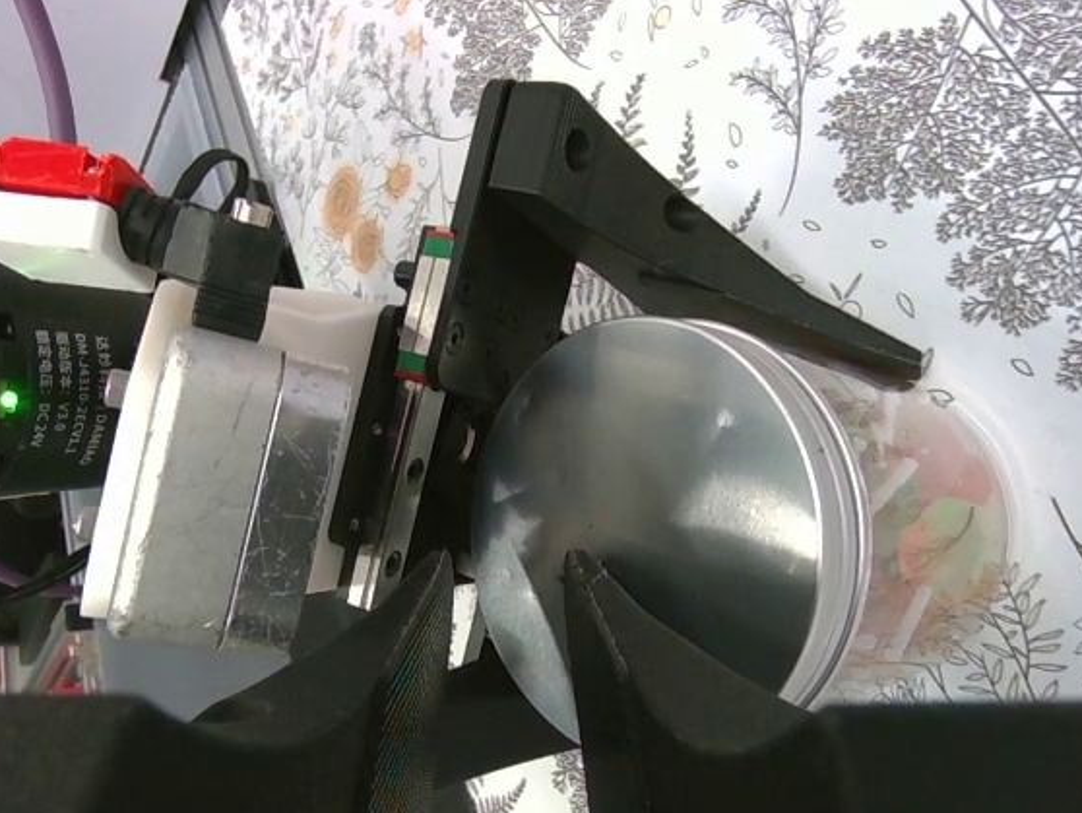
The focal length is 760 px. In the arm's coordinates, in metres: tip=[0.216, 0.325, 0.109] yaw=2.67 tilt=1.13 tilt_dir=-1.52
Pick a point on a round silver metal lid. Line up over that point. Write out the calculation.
Round silver metal lid: at (666, 449)
Going straight down, the gripper lands at: (547, 562)
Error right in the image ≈ 0.029 m
Error up in the image ≈ 0.023 m
Image right, in the arm's axes = (cos(yaw), sin(yaw)) = (cos(2.67), sin(2.67)) = (-0.891, 0.454)
Image up, in the arm's axes = (-sin(yaw), cos(yaw)) = (-0.454, -0.891)
Move = error right × image right + error up × image up = 0.029 × (-0.891, 0.454) + 0.023 × (-0.454, -0.891) = (-0.036, -0.007) m
Goal = tip + move = (0.216, 0.325) + (-0.036, -0.007) = (0.180, 0.318) m
Distance to move = √((-0.036)² + (-0.007)²) = 0.037 m
Lined up before moving (within 0.02 m)? 0.037 ≥ 0.02, so no
